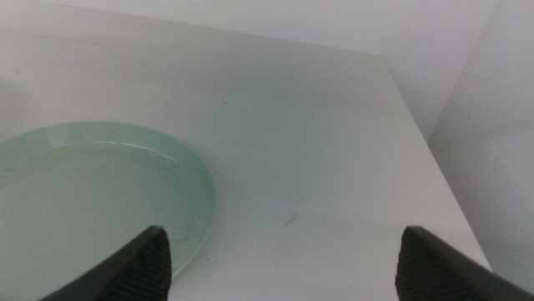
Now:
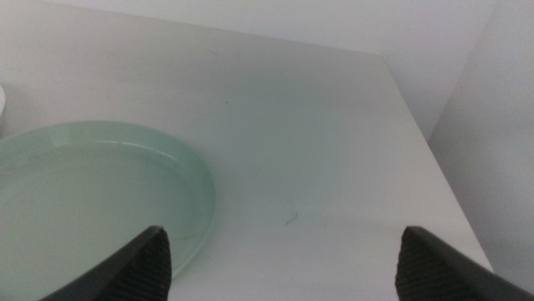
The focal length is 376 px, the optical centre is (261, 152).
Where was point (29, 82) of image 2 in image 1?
[28, 82]
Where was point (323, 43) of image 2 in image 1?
[322, 43]
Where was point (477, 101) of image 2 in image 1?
[477, 101]
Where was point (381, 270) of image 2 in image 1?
[381, 271]
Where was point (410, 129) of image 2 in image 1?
[409, 129]
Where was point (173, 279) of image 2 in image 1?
[173, 280]
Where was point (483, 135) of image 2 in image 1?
[483, 135]
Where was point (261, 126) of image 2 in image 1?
[261, 127]
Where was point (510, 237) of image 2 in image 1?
[510, 238]
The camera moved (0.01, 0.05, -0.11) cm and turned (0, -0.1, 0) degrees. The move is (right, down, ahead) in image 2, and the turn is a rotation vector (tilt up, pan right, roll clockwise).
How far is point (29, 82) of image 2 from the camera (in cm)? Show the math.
Same point in image 1: (28, 82)
Lens distortion: small
With the camera's turn undone = (28, 82) rotated by (0, 0.1, 0) degrees = (29, 82)
Parallax in x = 29 - 29 = 0 px, too small to triangulate
Depth ~ 40.4 cm
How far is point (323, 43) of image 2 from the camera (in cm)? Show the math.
Same point in image 1: (322, 43)
Lens distortion: small
With the camera's turn undone = (322, 43) rotated by (0, 0.1, 0) degrees = (323, 43)
Parallax in x = 323 - 323 = 0 px, too small to triangulate
Depth ~ 63.0 cm
